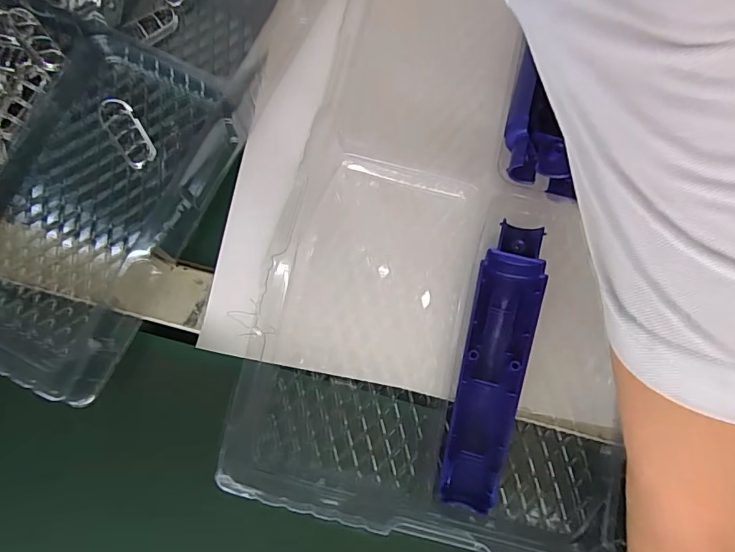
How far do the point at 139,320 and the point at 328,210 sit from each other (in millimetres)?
137

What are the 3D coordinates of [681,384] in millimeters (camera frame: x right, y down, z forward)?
(119, 41, 189)

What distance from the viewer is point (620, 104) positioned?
19.3 cm

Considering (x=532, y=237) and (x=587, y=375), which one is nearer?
(x=532, y=237)

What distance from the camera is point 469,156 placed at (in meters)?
0.327

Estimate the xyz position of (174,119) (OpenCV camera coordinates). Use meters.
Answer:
(-0.130, -0.106, 0.316)

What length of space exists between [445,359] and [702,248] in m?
0.153

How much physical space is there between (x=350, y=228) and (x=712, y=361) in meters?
0.198

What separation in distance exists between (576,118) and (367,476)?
0.728ft

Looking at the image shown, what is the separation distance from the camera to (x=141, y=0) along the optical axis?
1.065ft

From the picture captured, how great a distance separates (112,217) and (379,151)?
180 millimetres

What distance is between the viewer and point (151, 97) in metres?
0.317

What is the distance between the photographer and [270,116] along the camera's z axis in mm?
323

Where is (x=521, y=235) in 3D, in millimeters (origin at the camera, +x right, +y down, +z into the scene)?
(94, -25, 302)

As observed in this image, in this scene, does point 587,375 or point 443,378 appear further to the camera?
point 587,375

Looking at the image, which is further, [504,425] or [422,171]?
[422,171]

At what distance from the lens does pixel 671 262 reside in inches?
7.30

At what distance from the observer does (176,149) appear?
1.028 feet

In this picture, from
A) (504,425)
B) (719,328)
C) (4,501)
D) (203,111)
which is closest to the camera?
(719,328)

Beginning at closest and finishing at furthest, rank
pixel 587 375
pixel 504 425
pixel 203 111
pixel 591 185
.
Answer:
pixel 591 185 < pixel 504 425 < pixel 203 111 < pixel 587 375

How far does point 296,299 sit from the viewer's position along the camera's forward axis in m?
0.297

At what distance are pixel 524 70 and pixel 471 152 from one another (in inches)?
2.32

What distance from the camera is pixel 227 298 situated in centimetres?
29.8
